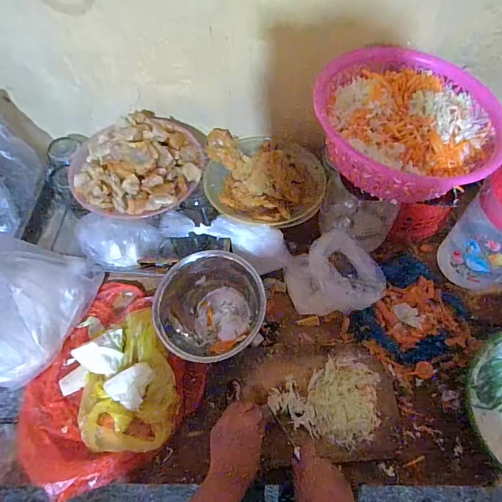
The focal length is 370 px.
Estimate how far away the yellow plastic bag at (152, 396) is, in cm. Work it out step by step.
Edge pixels: (134, 309), (134, 452)
True span ≈ 22.2 cm
Span in the image = 452 − 309 = 143 px
Depth = focal length × true span ÷ span in the image = 370 × 22.2 ÷ 143 = 57.4 cm
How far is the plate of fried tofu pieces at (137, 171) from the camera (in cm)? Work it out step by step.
Edge pixels: (70, 165), (204, 165)
True span ≈ 22.1 cm
Span in the image = 204 − 70 = 134 px
Depth = focal length × true span ÷ span in the image = 370 × 22.1 ÷ 134 = 61.0 cm
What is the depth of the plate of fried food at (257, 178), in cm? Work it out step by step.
Edge pixels: (204, 170), (325, 192)
True span ≈ 22.3 cm
Span in the image = √((325 − 204)² + (192 − 170)²) = 123 px
Depth = focal length × true span ÷ span in the image = 370 × 22.3 ÷ 123 = 67.1 cm
